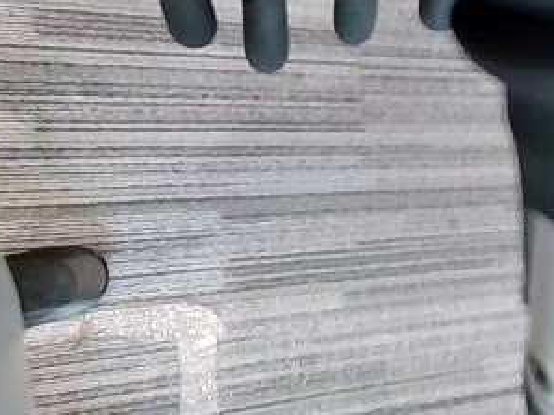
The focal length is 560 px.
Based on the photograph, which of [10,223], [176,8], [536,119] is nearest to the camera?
[536,119]

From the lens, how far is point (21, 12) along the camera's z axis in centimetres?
54.2

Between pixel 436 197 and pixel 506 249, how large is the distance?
0.119 metres

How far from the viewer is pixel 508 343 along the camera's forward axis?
68.6 centimetres

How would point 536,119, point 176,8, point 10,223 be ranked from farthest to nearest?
1. point 10,223
2. point 176,8
3. point 536,119

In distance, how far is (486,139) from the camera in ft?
2.245

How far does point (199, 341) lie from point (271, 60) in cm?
46.1

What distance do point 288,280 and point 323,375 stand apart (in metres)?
0.108

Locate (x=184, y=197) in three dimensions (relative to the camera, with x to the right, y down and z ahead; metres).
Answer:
(-0.092, -0.012, 0.582)

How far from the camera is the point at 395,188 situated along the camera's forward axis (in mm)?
648

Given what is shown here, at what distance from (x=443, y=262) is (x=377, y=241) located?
0.299 feet

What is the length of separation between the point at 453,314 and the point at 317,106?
0.293 meters

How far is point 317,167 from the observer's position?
62.2cm

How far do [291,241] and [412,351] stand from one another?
0.191m

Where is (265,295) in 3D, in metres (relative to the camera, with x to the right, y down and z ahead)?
(-0.009, 0.090, 0.605)

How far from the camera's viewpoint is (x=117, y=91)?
565mm

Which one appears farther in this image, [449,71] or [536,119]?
[449,71]

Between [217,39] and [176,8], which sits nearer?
[176,8]

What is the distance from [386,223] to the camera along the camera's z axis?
0.644 metres

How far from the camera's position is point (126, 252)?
22.35 inches

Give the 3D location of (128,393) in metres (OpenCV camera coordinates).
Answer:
(-0.138, 0.174, 0.569)

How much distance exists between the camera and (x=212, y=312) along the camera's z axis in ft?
1.936
